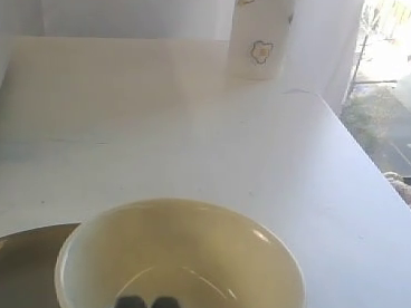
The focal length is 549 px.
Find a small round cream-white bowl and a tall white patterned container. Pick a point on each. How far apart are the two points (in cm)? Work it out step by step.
Small round cream-white bowl: at (182, 280), depth ≈ 31.8 cm
Tall white patterned container: at (267, 12), depth ≈ 56.2 cm
Difference across the image ≈ 25.6 cm
Depth difference = 56.2 − 31.8 = 24.4 cm
Distance = √(difference across the image² + depth difference²) = √(25.6² + 24.4²) = 35.4 cm
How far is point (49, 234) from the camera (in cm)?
35.4
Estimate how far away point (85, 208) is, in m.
0.402
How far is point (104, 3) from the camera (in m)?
0.706
